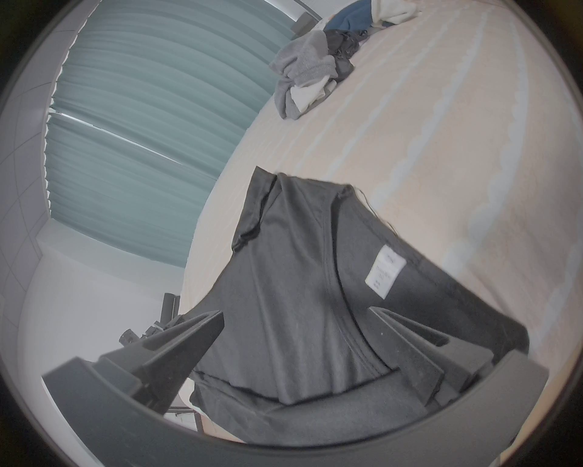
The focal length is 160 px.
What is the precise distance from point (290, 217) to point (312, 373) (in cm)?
16.7

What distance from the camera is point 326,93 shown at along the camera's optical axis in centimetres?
25.0

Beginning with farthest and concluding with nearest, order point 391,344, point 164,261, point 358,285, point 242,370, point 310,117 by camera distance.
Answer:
point 164,261 → point 310,117 → point 242,370 → point 358,285 → point 391,344

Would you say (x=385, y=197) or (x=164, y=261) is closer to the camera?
(x=385, y=197)

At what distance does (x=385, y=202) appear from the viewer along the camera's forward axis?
0.119 m

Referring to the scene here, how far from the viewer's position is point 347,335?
0.335 feet

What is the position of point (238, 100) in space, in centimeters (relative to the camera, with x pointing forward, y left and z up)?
(114.0, 48.1, 122.0)

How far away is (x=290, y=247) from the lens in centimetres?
18.7

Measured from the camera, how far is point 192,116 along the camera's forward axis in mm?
1107

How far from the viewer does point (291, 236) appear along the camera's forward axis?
191mm

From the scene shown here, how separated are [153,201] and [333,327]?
2219mm

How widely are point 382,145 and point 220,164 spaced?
171.5 cm

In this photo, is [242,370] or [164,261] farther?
[164,261]

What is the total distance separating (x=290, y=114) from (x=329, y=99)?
12.2cm

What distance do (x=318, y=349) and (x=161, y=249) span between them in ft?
8.919

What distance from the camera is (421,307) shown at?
74 millimetres

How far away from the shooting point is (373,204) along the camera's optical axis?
5.01 inches

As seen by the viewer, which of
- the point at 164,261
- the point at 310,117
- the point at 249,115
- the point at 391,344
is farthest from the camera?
the point at 164,261

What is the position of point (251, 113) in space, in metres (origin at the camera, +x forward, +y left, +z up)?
(1.247, 0.375, 1.133)

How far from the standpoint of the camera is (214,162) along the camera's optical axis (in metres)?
1.458

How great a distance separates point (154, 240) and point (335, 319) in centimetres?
263.6

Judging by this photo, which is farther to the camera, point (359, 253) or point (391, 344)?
point (359, 253)

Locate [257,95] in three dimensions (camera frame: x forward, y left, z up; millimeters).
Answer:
(1150, 307, 1270)
